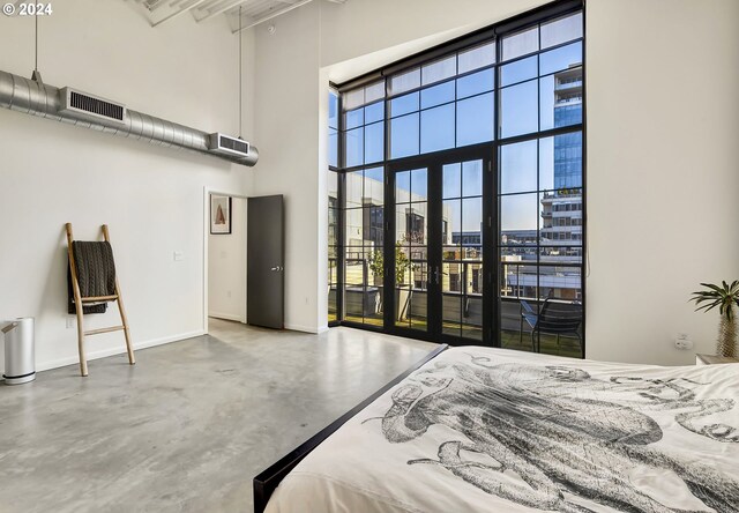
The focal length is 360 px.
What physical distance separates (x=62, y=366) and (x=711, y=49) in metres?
6.89

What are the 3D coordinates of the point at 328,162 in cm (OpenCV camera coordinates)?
(-63, -146, 559)

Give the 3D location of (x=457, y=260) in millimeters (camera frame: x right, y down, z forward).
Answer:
(1152, 53, 4715)

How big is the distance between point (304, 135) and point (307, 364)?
3346 mm

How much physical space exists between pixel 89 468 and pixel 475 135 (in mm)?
4760

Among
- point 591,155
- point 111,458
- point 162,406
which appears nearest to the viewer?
point 111,458

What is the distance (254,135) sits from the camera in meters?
5.91

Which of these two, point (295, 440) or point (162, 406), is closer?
point (295, 440)

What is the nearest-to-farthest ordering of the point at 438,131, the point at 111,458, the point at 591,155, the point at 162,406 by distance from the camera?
the point at 111,458
the point at 162,406
the point at 591,155
the point at 438,131

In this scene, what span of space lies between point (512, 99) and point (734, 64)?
1.91 metres

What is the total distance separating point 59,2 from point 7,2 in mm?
460

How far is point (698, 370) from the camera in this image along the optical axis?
185 cm

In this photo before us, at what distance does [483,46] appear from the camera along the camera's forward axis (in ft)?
15.0

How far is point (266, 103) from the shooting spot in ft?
19.0

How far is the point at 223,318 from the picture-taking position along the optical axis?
21.4ft

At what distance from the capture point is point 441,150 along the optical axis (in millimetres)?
4867

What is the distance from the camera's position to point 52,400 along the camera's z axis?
118 inches

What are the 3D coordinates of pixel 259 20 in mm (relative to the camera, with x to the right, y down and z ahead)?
(-1671, -3578, 5477)

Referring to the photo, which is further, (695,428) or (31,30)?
(31,30)

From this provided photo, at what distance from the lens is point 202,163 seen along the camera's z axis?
5156mm

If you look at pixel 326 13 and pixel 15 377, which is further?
pixel 326 13

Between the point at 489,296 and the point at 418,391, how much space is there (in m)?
3.12

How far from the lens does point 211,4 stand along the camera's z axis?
4754 mm
